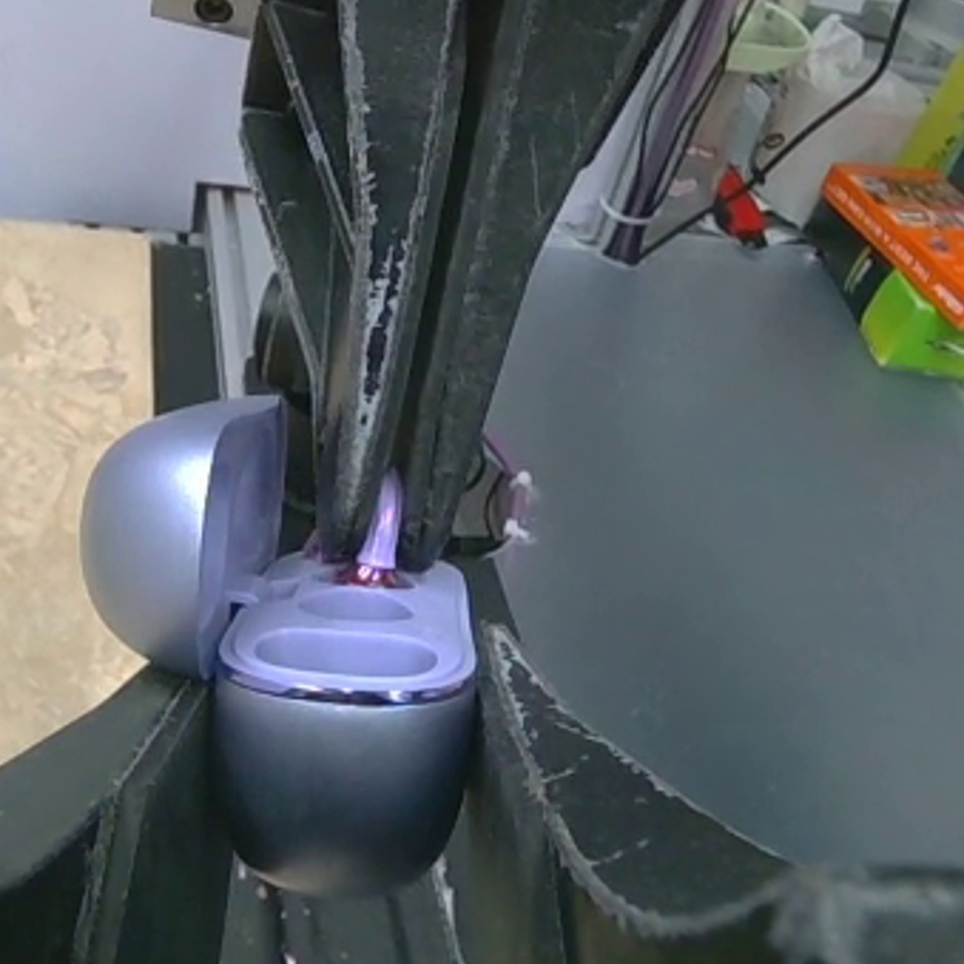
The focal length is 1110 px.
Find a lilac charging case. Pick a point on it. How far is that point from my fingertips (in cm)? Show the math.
Where the fingertips would meet: pixel (352, 641), depth: about 14.8 cm
Lilac charging case: pixel (342, 683), depth: about 10.7 cm
Ahead = object depth - fingertip depth = 10.7 - 14.8 = -4.1 cm
Right of the fingertips: about 0.1 cm
Down from the fingertips: about -0.3 cm
Straight-line distance = sqrt(ahead^2 + right^2 + down^2) = sqrt((-4.1)^2 + 0.1^2 + (-0.3)^2) = 4.1 cm
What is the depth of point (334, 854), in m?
0.109
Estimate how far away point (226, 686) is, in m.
0.111
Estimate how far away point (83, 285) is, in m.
0.659
